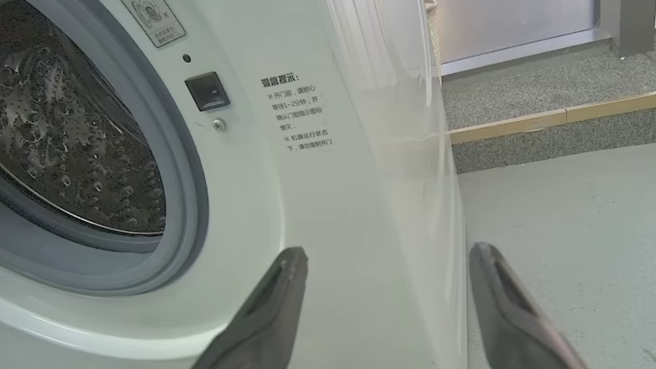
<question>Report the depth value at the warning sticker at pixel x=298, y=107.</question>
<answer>9.2 in</answer>
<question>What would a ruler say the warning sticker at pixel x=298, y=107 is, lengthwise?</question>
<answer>1.8 in</answer>
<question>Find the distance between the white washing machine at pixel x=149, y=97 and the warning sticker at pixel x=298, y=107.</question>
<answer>4.2 in</answer>
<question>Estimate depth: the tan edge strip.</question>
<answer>35.3 in</answer>
